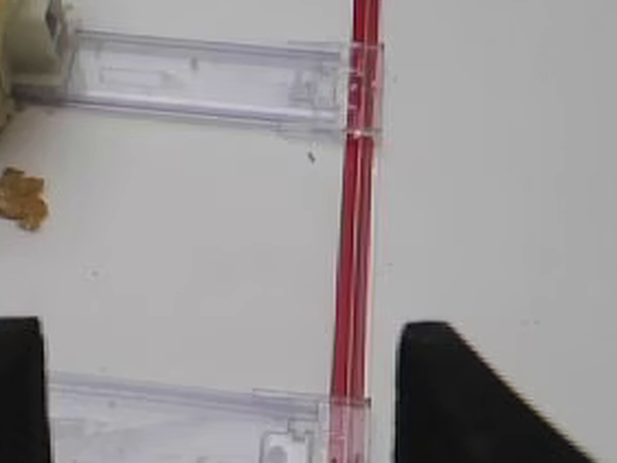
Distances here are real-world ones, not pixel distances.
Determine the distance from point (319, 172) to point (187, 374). Estimated: 9 centimeters.
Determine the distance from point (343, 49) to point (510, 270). Estimated: 10 centimeters.
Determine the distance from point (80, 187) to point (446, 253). Estimated: 13 centimeters.
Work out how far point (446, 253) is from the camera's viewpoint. The camera is 37 centimeters from point (446, 253).
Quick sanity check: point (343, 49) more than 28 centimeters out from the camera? yes
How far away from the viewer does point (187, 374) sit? Its depth is about 34 centimeters.
